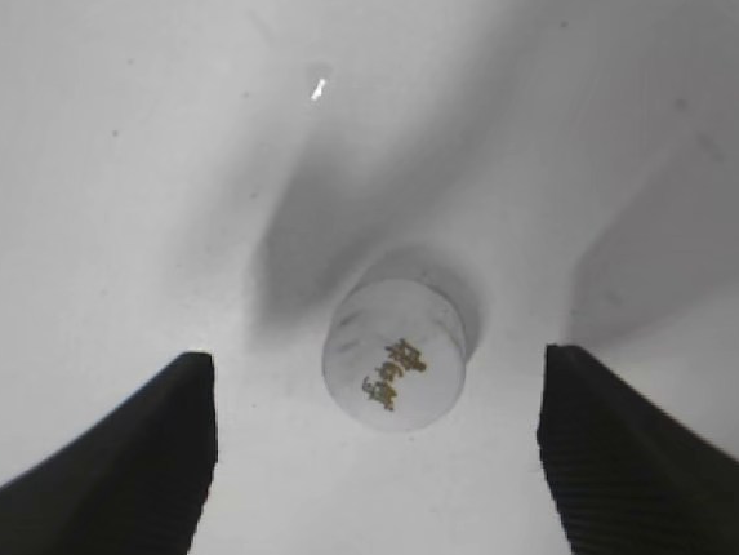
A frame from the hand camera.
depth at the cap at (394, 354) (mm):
124
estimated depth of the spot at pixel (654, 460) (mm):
80
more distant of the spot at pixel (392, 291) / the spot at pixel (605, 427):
spot at pixel (392, 291)
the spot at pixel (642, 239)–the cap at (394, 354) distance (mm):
53
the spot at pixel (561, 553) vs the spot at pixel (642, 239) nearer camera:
spot at pixel (642, 239)
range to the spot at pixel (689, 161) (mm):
115
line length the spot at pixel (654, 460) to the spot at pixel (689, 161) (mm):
60
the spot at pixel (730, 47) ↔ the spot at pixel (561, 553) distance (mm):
115
